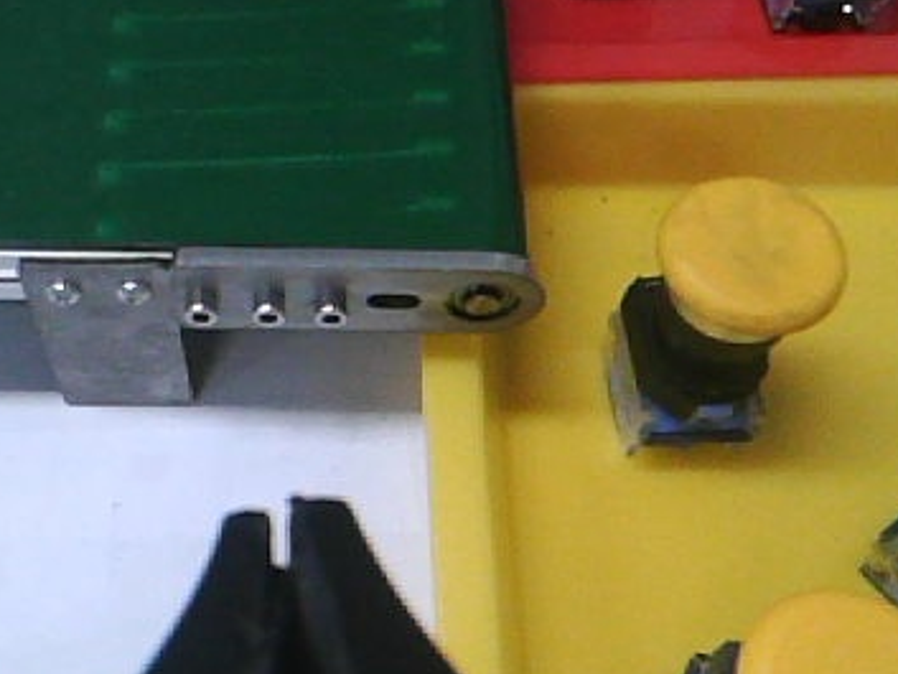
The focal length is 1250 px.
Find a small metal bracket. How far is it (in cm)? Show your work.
Position in the image: (108, 319)
Opposite edges: (39, 331), (179, 331)
Size in the image = 179 − 39 = 140 px
Physical size ≈ 3.3 cm
Distance = focal length × physical size / size in the image = 1250 × 3.3 / 140 = 29.5 cm
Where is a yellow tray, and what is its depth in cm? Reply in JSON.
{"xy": [599, 565], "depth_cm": 30.3}
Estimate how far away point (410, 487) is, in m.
0.32
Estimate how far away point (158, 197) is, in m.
0.28
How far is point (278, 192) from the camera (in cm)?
27.8
